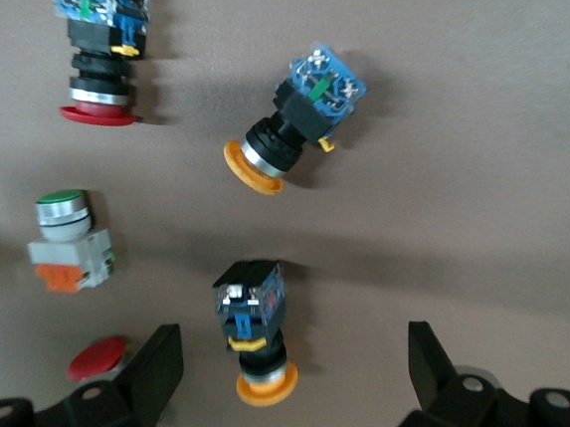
(1) From the fingertips, how far forward (along the gripper axis) is the yellow cap at (269,185)?
Solution: 4.4 cm
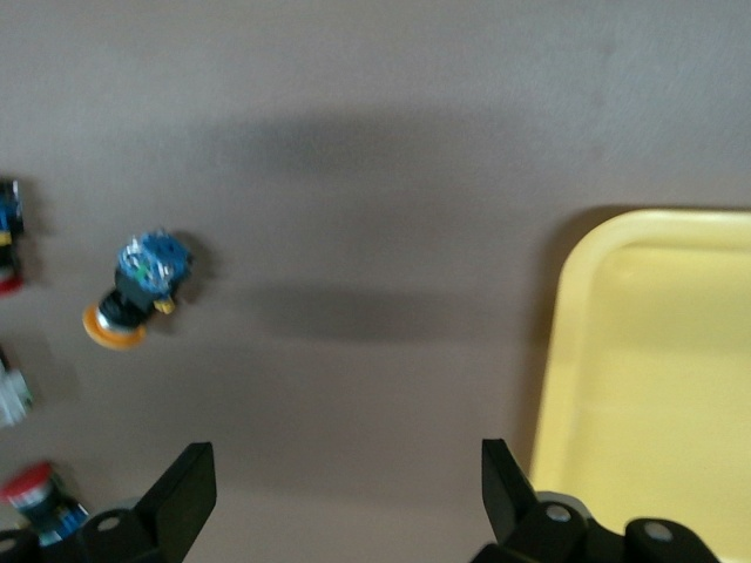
(2) From the fingertips, how far forward (along the gripper axis) is the yellow tray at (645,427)?
Solution: 9.7 cm
